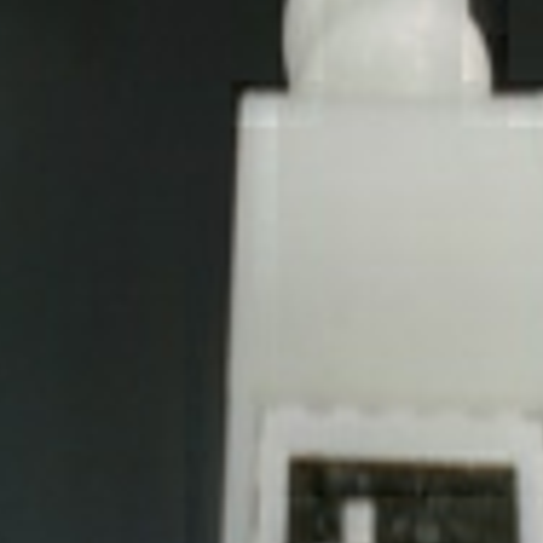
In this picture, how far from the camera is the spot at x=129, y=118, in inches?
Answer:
That's 7.6 in.
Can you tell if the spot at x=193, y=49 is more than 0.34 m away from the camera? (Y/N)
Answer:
N
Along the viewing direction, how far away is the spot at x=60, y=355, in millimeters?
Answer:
Its depth is about 188 mm.
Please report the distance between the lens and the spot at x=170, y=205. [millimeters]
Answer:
The depth is 190 mm.
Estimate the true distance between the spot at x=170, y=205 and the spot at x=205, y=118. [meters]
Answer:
I'd say 0.012 m.
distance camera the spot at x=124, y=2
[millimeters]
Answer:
Approximately 196 mm.
